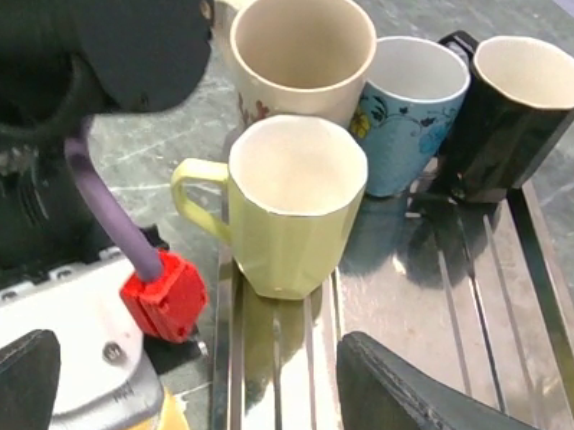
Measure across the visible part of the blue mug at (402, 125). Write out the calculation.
Actual span ≈ 12.2 cm
Edge pixels: (378, 196), (431, 41)
Apparent span = sqrt((431 - 378)^2 + (196 - 41)^2) = 164 px
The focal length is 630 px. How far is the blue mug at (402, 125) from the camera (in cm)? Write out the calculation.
Depth = focal length * actual span / apparent span = 630 * 12.2 / 164 = 46.9 cm
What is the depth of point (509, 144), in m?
0.447
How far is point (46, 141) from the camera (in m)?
0.190
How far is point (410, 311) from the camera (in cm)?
45.3
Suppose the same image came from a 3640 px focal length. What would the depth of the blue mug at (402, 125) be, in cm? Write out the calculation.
Depth = focal length * actual span / apparent span = 3640 * 12.2 / 164 = 270.8 cm
